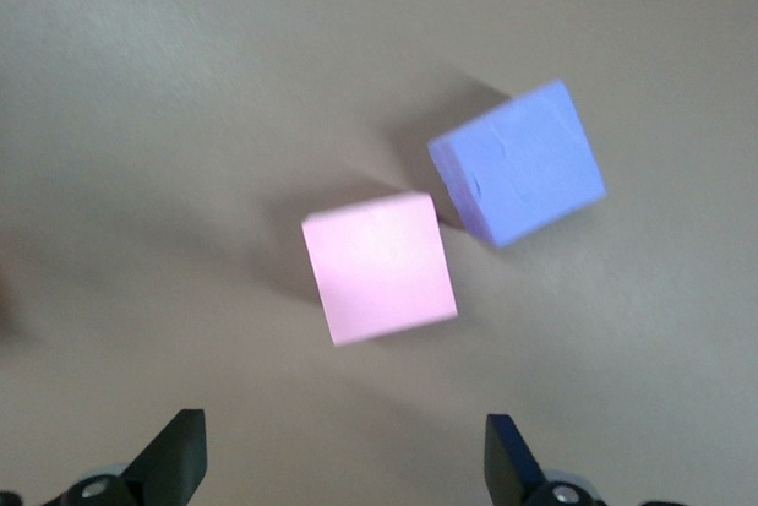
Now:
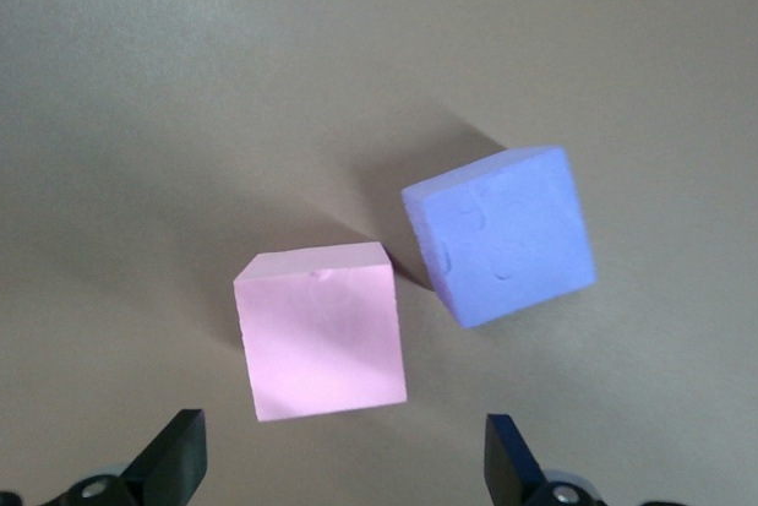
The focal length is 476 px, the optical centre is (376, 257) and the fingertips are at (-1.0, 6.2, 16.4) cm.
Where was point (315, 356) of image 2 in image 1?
[377, 281]
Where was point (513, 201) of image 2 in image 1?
[526, 130]
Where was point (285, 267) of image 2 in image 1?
[343, 210]
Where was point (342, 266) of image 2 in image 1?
[391, 203]
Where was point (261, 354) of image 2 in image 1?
[331, 283]
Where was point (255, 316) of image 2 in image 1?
[322, 253]
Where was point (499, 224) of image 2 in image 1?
[517, 153]
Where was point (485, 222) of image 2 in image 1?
[505, 152]
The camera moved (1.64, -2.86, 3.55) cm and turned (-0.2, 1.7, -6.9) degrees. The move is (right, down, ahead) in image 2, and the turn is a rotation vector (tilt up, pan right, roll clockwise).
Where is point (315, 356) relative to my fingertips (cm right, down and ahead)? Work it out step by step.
Same point in image 1: (377, 281)
Lens distortion: small
With the camera's turn undone = (377, 281) rotated by (0.2, -1.7, 6.9) degrees = (360, 278)
Disparity in y = 278 - 356 = -78 px
Pixels from centre = 278 - 257 = 21 px
Depth = (focal length * move down - pixels from centre * move ahead) / disparity = (476 * (-2.86) - 21 * 3.55) / (-78) = (-1361.36 - 74.55) / (-78) = -1435.91 / (-78) = 18.4 cm
Right of the camera = (x - centre x) * depth / focal length = (315 - 376) * 18.4 / 476 = -2.4 cm
Down from the camera = (y - centre y) * depth / focal length = (356 - 257) * 18.4 / 476 = 3.8 cm
Offset = (right, down, depth) - fingertips = (-2.4, 3.8, 18.4) - (-1.0, 6.2, 16.4) = (-1.4, -2.4, 2.0) cm
Between the fingers? no
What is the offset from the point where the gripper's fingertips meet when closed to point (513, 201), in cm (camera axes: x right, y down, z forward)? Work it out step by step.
Same point in image 1: (526, 130)
Lens distortion: small
With the camera's turn undone = (526, 130) rotated by (0.2, -1.7, 6.9) degrees = (525, 147)
Disparity in y = 147 - 201 = -54 px
Pixels from centre = 147 - 257 = -110 px
Depth = (focal length * move down - pixels from centre * move ahead) / disparity = (476 * (-2.86) - (-110) * 3.55) / (-54) = (-1361.36 - (-390.5)) / (-54) = -970.86 / (-54) = 18.0 cm
Right of the camera = (x - centre x) * depth / focal length = (513 - 376) * 18.0 / 476 = 5.2 cm
Down from the camera = (y - centre y) * depth / focal length = (201 - 257) * 18.0 / 476 = -2.1 cm
Offset = (right, down, depth) - fingertips = (5.2, -2.1, 18.0) - (-1.0, 6.2, 16.4) = (6.2, -8.3, 1.6) cm
Between the fingers? no
